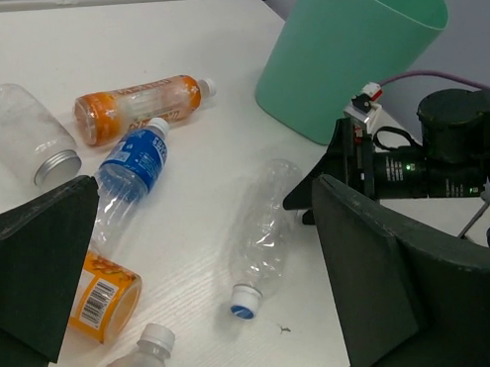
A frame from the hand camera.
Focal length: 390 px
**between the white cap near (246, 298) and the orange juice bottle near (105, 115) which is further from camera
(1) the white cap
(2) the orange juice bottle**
2

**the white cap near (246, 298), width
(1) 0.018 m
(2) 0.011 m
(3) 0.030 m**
3

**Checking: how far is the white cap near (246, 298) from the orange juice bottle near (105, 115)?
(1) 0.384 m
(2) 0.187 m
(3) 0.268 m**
3

